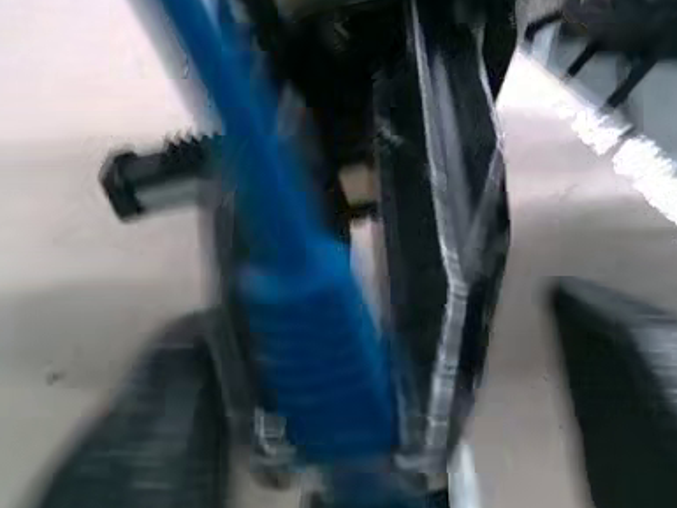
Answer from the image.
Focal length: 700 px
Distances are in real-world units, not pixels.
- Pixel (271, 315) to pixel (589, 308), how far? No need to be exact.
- ~5 cm
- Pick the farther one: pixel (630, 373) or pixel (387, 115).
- pixel (387, 115)
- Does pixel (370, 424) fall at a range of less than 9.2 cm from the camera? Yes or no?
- yes
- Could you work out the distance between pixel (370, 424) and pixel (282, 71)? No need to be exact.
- ~6 cm
